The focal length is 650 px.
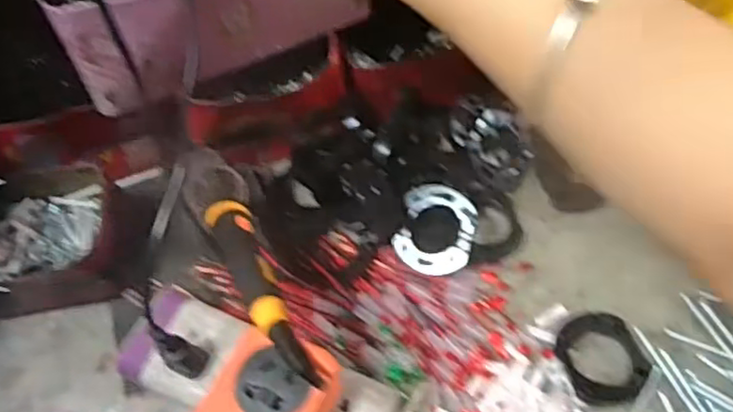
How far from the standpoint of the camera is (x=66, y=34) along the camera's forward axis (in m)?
0.387

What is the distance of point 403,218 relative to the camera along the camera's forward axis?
17.80 inches

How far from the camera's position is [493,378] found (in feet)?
1.327

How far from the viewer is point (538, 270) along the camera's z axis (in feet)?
1.495

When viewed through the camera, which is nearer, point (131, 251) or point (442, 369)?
point (442, 369)

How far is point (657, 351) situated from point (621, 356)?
2.2cm

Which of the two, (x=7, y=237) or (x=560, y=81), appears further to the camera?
(x=7, y=237)

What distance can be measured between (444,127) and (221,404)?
0.266 m

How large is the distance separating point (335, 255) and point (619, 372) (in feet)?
0.658

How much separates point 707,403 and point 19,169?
0.480 meters

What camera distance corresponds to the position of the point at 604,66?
0.224m

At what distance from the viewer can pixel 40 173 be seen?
47.1 centimetres

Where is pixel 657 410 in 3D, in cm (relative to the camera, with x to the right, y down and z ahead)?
(17.4, 12.3, 38.7)

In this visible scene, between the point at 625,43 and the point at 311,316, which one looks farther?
the point at 311,316

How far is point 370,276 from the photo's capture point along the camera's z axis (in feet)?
1.460

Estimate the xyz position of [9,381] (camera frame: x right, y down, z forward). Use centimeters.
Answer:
(-24.0, 11.8, 43.4)

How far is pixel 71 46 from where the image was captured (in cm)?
39.4

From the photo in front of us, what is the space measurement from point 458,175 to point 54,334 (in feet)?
1.023

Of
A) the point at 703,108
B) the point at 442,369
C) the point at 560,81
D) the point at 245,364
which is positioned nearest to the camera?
the point at 703,108

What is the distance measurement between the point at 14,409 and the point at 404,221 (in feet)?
0.937

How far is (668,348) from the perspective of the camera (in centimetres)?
40.7

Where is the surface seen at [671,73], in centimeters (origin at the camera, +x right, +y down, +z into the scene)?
(10.2, -4.4, 21.6)

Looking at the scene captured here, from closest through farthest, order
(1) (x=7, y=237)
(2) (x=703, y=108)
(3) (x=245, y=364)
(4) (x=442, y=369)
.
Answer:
(2) (x=703, y=108) < (3) (x=245, y=364) < (4) (x=442, y=369) < (1) (x=7, y=237)
